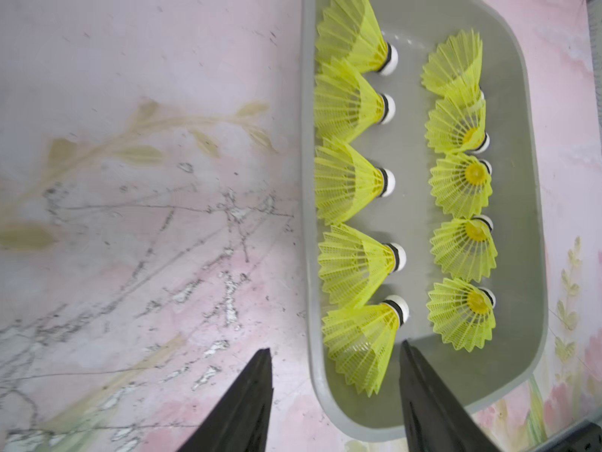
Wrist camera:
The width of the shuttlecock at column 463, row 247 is 5.9cm.
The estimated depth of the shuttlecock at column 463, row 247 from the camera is 27.0cm.
